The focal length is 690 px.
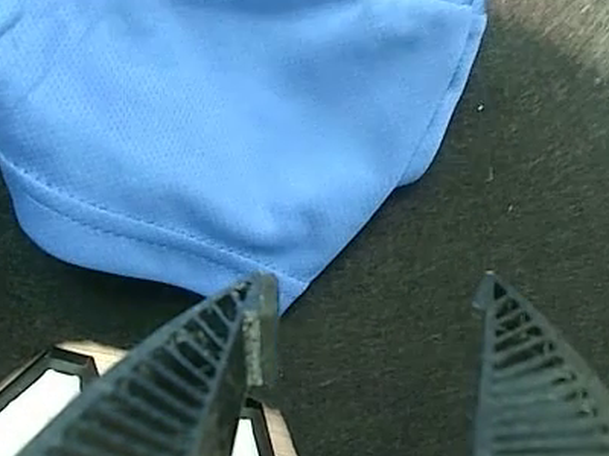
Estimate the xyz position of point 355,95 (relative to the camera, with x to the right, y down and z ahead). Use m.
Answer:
(0.015, -0.038, 0.198)

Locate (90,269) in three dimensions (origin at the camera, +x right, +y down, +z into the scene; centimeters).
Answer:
(-6.6, 1.3, 21.2)

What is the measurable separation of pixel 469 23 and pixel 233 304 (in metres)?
0.116

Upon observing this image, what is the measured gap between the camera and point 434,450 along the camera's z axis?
0.235 meters

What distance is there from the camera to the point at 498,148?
8.21 inches

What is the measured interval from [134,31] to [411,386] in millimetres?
140

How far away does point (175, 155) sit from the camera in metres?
0.191

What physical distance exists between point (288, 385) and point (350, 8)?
0.118 meters

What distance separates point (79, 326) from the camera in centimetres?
21.7

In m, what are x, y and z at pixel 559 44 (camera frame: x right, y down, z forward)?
(0.075, -0.054, 0.202)

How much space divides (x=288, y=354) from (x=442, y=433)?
59 millimetres

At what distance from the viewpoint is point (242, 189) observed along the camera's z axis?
19.7cm

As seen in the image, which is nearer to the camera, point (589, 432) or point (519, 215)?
point (589, 432)

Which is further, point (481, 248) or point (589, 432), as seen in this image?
point (481, 248)

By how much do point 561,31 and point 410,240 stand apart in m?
0.076

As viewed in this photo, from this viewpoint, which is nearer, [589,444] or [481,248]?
[589,444]

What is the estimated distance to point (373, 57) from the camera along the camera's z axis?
19.3 centimetres

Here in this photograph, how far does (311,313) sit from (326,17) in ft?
0.297

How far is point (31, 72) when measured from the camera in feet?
0.595

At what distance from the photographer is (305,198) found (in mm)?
201

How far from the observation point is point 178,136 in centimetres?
19.1
